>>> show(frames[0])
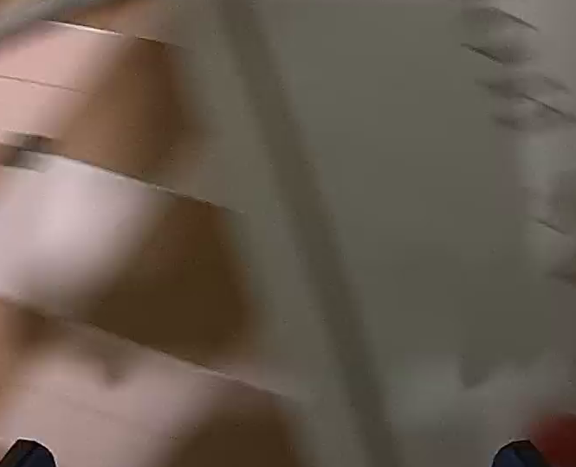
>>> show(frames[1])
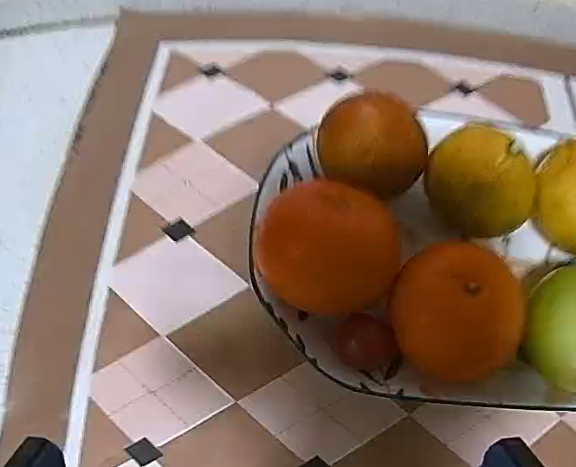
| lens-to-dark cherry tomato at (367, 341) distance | 22 cm |
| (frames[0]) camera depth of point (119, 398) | 16 cm |
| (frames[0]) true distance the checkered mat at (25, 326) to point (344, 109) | 13 cm |
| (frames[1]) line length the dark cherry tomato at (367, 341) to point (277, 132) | 15 cm |
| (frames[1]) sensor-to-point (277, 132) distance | 32 cm |
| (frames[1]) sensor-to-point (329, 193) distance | 23 cm |
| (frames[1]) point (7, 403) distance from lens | 24 cm |
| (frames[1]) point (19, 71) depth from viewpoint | 35 cm |
